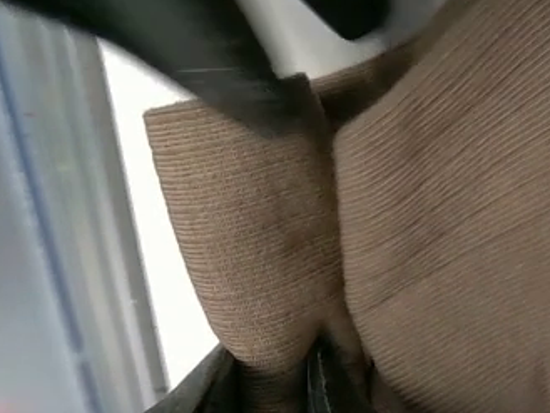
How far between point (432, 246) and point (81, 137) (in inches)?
6.22

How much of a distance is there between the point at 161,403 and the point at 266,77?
0.054 m

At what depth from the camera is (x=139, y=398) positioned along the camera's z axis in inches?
10.79

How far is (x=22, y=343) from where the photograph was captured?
1.318 feet

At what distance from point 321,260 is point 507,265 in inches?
1.38

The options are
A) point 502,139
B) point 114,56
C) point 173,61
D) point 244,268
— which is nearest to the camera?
point 173,61

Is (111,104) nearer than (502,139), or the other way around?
(502,139)

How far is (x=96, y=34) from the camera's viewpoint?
0.081 meters

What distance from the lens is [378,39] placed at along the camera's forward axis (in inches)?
4.77

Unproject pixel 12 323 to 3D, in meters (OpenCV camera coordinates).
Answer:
(-0.161, 0.072, 0.404)

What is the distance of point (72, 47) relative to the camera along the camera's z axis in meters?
0.218

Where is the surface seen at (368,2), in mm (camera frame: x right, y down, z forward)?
(15, -32, 106)

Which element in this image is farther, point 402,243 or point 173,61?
point 402,243

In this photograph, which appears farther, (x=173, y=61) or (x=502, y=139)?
(x=502, y=139)

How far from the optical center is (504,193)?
0.101 meters

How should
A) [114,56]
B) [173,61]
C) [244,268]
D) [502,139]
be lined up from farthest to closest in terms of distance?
1. [114,56]
2. [244,268]
3. [502,139]
4. [173,61]

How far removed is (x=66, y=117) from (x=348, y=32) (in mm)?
151

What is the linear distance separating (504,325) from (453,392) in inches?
0.69

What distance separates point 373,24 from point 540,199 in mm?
40

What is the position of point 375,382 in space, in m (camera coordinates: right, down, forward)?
(0.020, 0.035, 0.129)

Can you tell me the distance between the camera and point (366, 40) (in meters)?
0.123

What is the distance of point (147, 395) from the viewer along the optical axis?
0.267 m

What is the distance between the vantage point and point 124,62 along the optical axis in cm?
19.8
